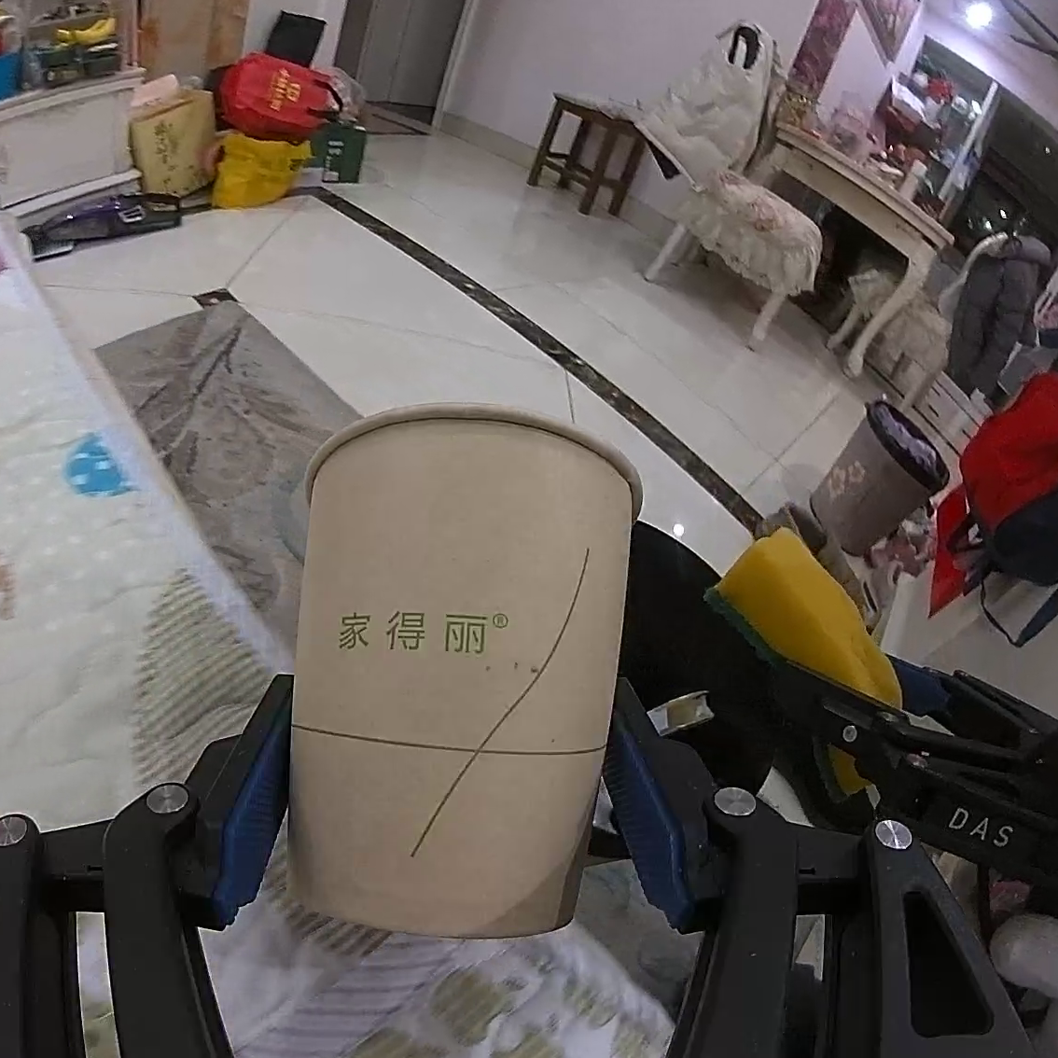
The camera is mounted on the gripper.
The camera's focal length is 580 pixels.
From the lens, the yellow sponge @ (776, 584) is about 173 mm away.
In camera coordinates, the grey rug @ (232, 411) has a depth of 910 mm.
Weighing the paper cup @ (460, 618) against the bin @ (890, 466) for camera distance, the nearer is the paper cup.
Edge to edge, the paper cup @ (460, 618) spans 56 mm.
